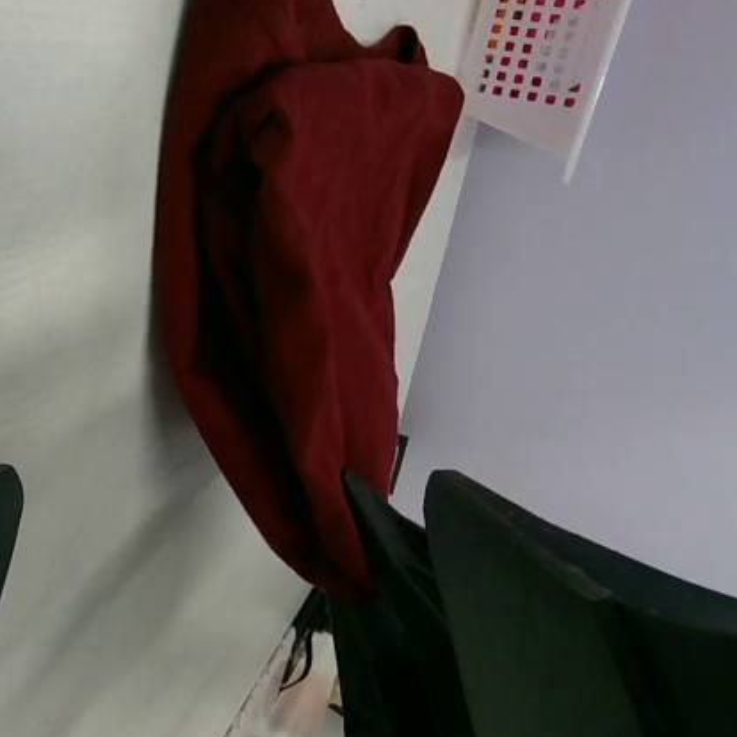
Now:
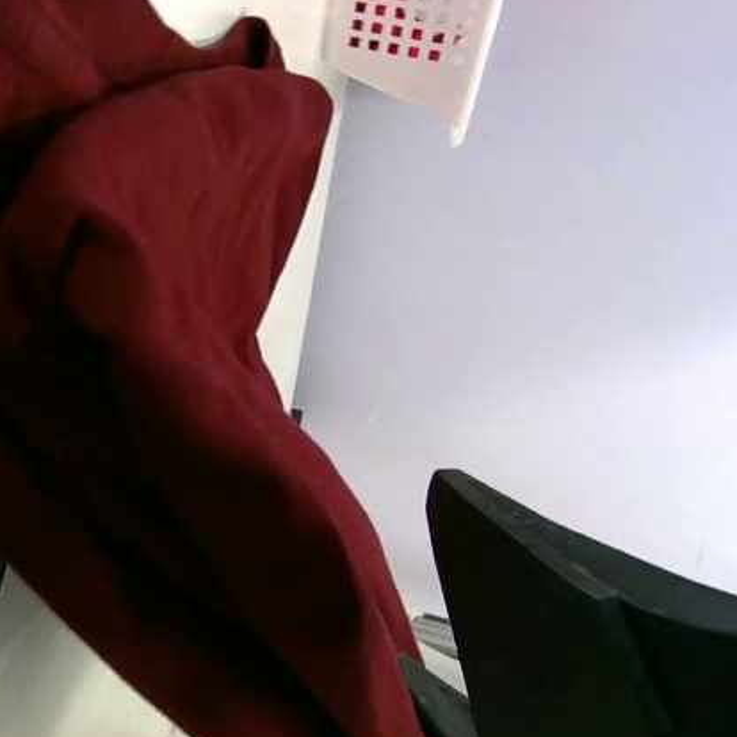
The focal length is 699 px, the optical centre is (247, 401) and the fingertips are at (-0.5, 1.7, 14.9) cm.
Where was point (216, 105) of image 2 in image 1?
[377, 80]
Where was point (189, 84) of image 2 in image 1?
[361, 63]
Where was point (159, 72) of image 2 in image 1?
[339, 56]
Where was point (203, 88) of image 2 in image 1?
[370, 67]
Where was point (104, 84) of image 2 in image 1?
[306, 56]
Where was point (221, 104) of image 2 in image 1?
[380, 80]
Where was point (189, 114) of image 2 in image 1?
[359, 80]
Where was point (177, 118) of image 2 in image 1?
[350, 80]
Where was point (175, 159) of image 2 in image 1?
[344, 105]
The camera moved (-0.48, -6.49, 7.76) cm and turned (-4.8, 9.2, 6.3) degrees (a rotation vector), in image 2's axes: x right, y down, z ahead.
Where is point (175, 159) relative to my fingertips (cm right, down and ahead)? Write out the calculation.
Match in image 1: (344, 105)
Lens distortion: small
Corrected for the turn = (344, 105) rotated by (4.8, -9.2, -6.3) degrees = (196, 32)
Disparity in y = 32 - 159 = -127 px
Pixels from centre = 32 - 401 = -369 px
Depth = (focal length * move down - pixels from centre * move ahead) / disparity = (699 * (-6.49) - (-369) * 7.76) / (-127) = (-4536.51 - (-2863.44)) / (-127) = -1673.07 / (-127) = 13.2 cm
Right of the camera = (x - centre x) * depth / focal length = (175 - 247) * 13.2 / 699 = -1.4 cm
Down from the camera = (y - centre y) * depth / focal length = (159 - 401) * 13.2 / 699 = -4.6 cm
From the fingertips = (right, down, depth) - fingertips = (-1.4, -4.6, 13.2) - (-0.5, 1.7, 14.9) = (-0.9, -6.3, -1.7) cm
If I closed now, would that point be between the fingertips? no
